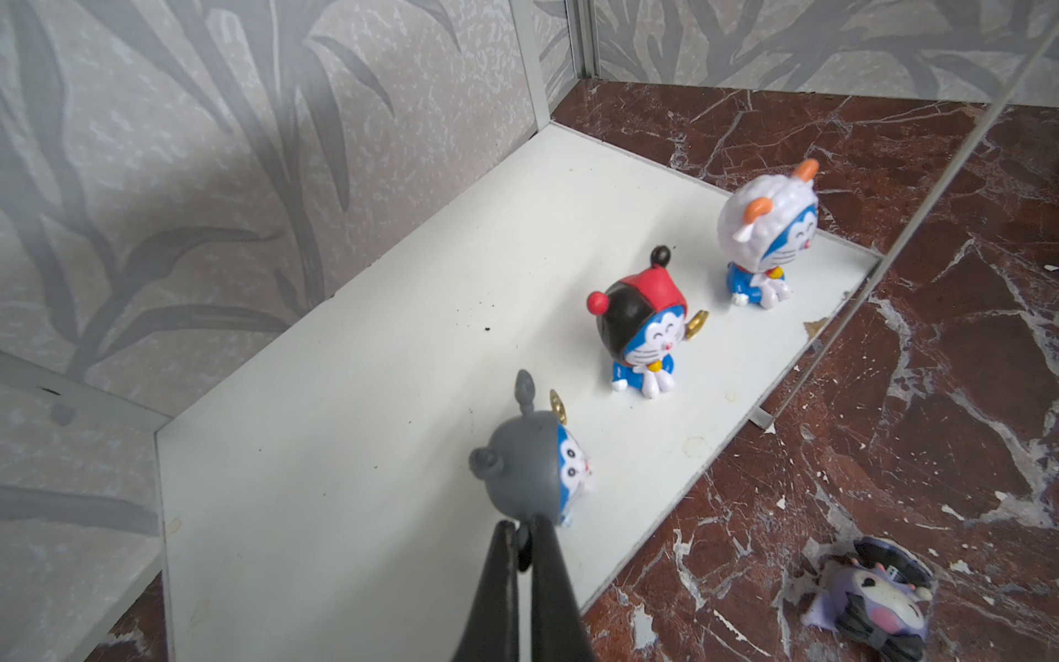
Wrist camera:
If the white-headed figurine slid sideways at a constant speed, which way, left or right, would get it out of the photo later?
Answer:
left
One statement says the white-headed figurine is right of the image centre; another says it is left. Which should be rejected, the second or the first?
Answer:
the second
